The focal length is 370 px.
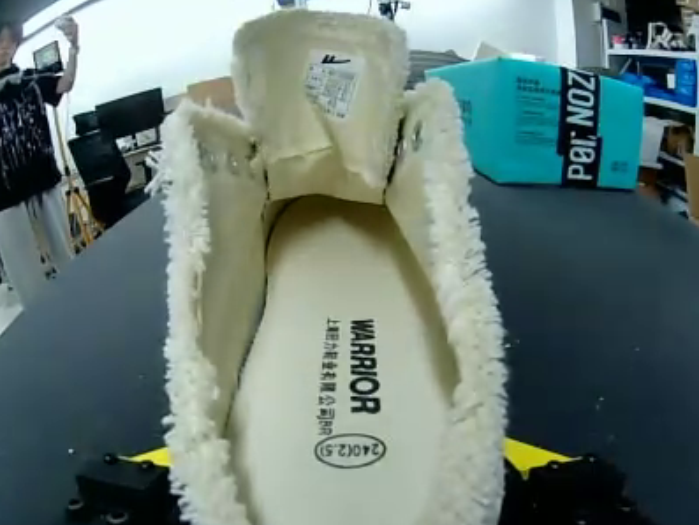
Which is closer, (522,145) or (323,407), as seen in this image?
(323,407)

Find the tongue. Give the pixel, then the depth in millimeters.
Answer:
(324,88), 125 millimeters

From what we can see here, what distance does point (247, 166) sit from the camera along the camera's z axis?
13.1 cm

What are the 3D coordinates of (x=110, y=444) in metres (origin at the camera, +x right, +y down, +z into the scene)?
(-0.095, 0.069, 0.110)

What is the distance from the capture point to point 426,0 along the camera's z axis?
105.75 inches

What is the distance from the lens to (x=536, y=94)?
1.108ft

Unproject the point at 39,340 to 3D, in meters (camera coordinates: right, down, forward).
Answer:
(-0.209, 0.046, 0.180)

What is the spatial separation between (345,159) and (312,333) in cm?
7.4

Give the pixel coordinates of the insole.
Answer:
(331, 377)

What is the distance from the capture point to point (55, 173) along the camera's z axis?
1.423 metres

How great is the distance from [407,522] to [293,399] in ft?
0.148

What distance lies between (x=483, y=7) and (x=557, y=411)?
374.3 centimetres

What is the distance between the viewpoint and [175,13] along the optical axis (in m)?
2.479

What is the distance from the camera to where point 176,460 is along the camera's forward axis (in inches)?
2.28

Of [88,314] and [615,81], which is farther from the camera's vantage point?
[615,81]

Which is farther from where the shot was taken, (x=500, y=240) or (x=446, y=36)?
(x=446, y=36)

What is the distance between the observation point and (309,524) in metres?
0.060

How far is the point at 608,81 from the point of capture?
325mm
